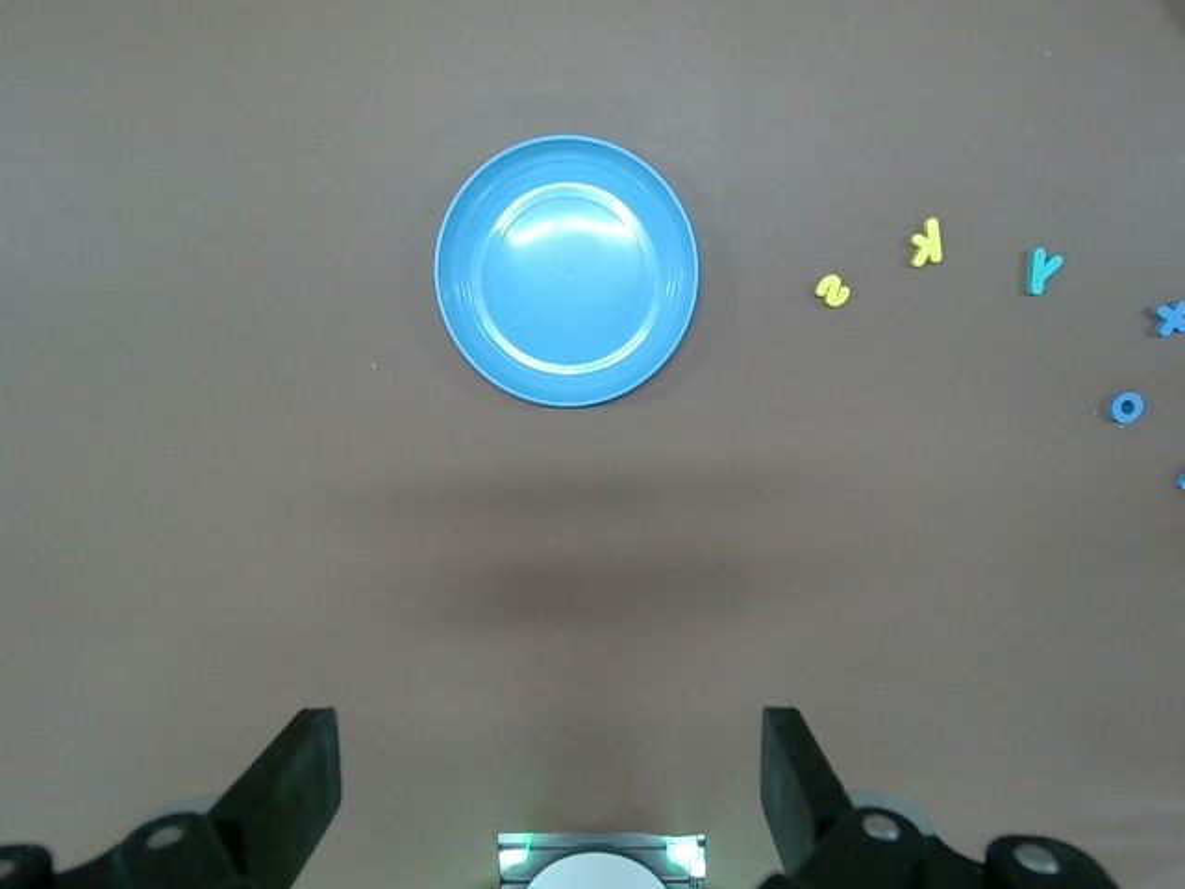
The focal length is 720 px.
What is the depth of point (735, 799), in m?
0.652
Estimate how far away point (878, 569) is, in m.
0.606
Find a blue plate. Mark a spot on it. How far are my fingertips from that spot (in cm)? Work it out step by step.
Where the fingertips would meet: pixel (553, 724), depth ≈ 16.4 cm
Blue plate: pixel (565, 249), depth ≈ 54.8 cm
Ahead = object depth − fingertip depth = 54.8 − 16.4 = 38.4 cm
Right of the fingertips ≈ -1.5 cm
Down from the fingertips ≈ -21.8 cm
Total distance = √(ahead² + right² + down²) = √(38.4² + (-1.5)² + (-21.8)²) = 44.2 cm
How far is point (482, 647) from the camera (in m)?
0.623
